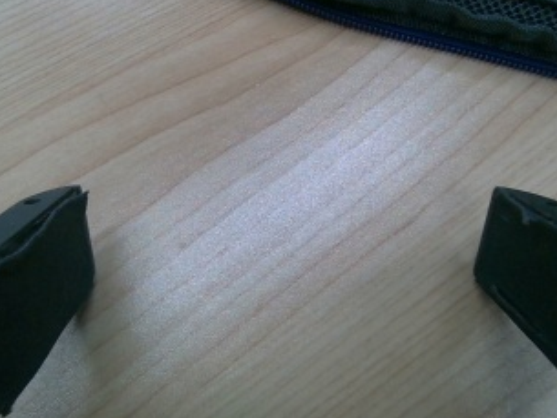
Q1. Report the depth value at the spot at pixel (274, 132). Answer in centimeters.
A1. It's about 11.4 cm away.

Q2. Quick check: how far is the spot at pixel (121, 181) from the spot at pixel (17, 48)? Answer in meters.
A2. They're about 0.061 m apart.

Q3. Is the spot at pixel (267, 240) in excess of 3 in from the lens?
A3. Yes

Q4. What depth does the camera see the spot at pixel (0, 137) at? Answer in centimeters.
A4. It's roughly 10.9 cm from the lens.

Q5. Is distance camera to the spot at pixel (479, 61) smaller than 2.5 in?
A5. No

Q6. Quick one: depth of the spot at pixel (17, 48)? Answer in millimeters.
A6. It's about 121 mm away.

